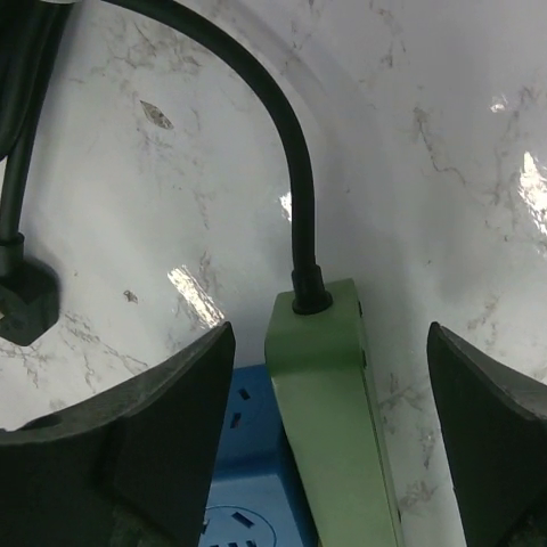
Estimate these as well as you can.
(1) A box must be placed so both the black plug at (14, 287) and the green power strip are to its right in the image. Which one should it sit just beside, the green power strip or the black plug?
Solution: the black plug
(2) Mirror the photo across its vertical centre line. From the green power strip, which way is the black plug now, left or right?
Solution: right
